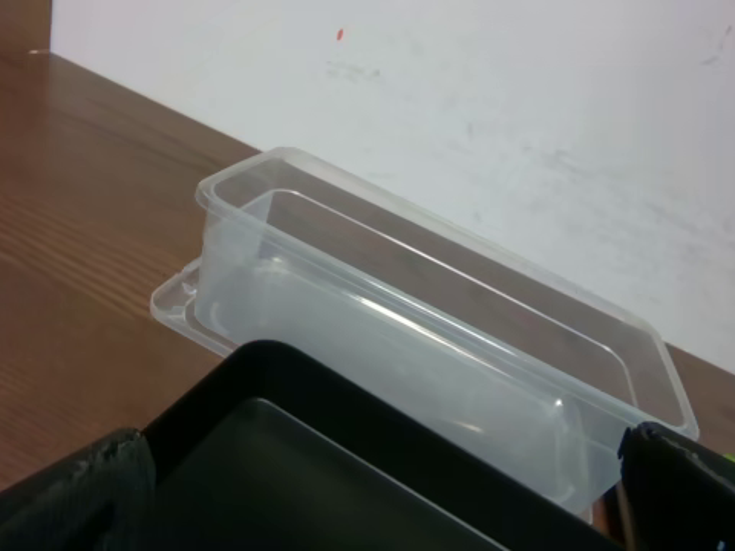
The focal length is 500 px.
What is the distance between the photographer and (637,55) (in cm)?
48.9

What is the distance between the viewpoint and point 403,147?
1.924ft

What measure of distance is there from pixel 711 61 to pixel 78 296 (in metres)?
0.594

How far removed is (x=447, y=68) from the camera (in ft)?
1.765

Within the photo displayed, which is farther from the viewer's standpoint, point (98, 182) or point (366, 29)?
point (366, 29)

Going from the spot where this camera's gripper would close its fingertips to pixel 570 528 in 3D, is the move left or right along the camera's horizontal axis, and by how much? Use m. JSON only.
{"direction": "right", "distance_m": 0.109}

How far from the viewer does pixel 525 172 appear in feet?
1.852

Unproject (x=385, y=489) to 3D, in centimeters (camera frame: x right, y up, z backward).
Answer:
(1.1, -12.4, -28.7)

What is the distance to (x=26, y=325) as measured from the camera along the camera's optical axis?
0.295 meters

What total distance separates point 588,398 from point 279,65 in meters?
0.498

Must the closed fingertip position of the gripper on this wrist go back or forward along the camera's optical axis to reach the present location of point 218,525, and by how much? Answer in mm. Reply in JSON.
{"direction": "forward", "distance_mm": 142}

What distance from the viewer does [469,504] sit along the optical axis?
28.3 cm

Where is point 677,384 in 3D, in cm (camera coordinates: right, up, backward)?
(19.3, -6.8, -30.1)

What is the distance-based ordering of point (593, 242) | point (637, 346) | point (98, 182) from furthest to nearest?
point (593, 242), point (98, 182), point (637, 346)

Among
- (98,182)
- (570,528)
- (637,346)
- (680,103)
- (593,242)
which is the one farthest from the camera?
(593,242)

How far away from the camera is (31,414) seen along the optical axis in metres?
0.253

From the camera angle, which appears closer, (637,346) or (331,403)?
(331,403)

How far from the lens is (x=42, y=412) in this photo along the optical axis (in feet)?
0.839

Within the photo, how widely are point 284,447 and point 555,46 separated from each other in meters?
0.466

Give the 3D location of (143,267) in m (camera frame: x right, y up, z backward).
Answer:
(-0.167, 0.006, -0.376)

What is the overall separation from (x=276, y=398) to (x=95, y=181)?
28.0cm

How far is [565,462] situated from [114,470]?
0.894 ft

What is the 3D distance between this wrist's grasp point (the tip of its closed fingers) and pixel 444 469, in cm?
20.6

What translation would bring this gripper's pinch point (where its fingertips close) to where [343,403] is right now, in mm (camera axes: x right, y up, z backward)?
(-16, -41, -195)

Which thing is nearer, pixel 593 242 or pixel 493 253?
pixel 493 253

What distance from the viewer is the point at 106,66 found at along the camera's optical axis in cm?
63.6

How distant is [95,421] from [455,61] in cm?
47.4
